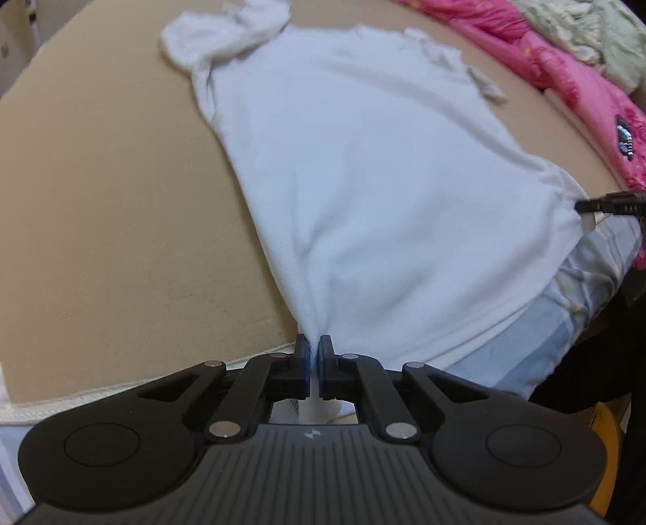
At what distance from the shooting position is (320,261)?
18.7cm

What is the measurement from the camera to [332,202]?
20.9 centimetres

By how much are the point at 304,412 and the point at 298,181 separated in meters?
0.155

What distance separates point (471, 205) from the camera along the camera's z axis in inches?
9.57

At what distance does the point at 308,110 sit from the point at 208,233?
15.1cm

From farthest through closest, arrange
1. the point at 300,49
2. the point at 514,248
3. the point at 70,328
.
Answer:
the point at 300,49 > the point at 514,248 > the point at 70,328

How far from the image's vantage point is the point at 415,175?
0.244 meters

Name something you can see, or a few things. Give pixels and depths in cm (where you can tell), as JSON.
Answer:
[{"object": "white T-shirt", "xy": [363, 170], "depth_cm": 23.3}, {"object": "pink quilt", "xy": [565, 73]}]

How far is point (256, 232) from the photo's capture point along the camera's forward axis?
0.214 meters

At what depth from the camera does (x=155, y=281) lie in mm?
184

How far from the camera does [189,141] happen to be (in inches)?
9.75

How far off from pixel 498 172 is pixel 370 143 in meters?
0.160

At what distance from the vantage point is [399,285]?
189 millimetres

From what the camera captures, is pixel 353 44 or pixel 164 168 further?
pixel 353 44

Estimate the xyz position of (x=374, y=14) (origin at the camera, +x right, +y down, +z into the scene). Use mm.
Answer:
(173, -740, 635)

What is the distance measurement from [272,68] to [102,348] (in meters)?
0.325

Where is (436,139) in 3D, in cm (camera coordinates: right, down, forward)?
(12.7, -13.6, 27.9)

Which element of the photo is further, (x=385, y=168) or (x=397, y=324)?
(x=385, y=168)
